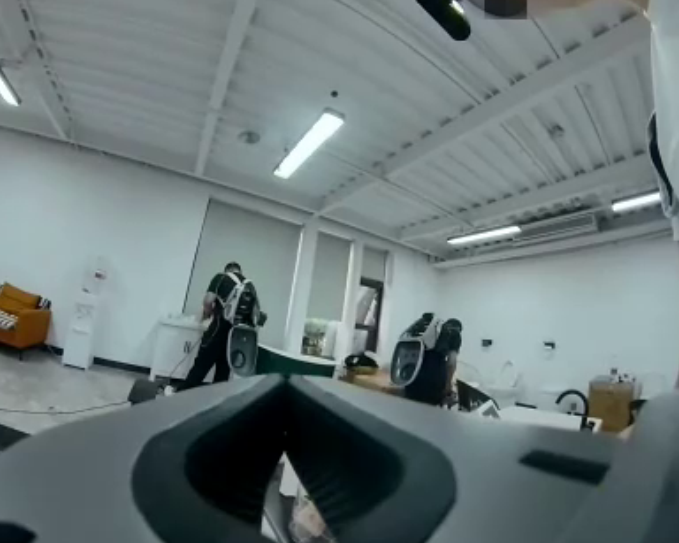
Q: Is distance camera to the spot at (480,375) smaller than 700 cm?
A: yes
Q: Please tell me whether the spot at (338,338) or the spot at (89,131) is farther from the camera.
A: spot at (338,338)
Q: distance the spot at (135,114) and the spot at (91,41)
(Unit: centimetres) Just the number.
A: 102
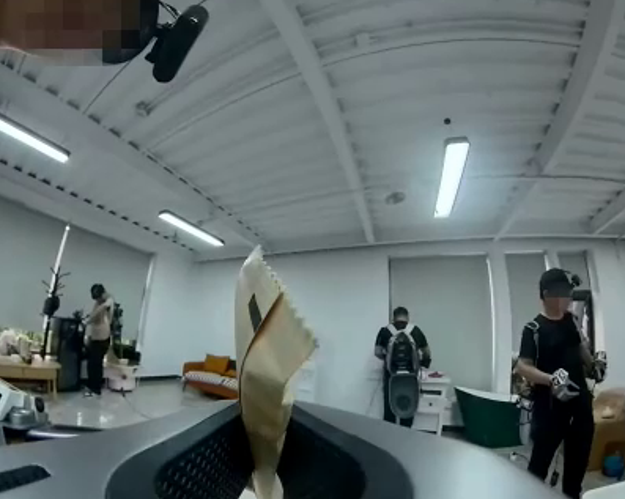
Q: Is distance camera to the spot at (389,178) smaller than 400 cm?
A: yes
Q: Please tell me whether the spot at (90,375) or the spot at (221,303) is farther from the camera.
A: spot at (221,303)
Q: distance the spot at (373,123) and the spot at (205,287)
(Unit: centimetres) Just the number.
A: 440
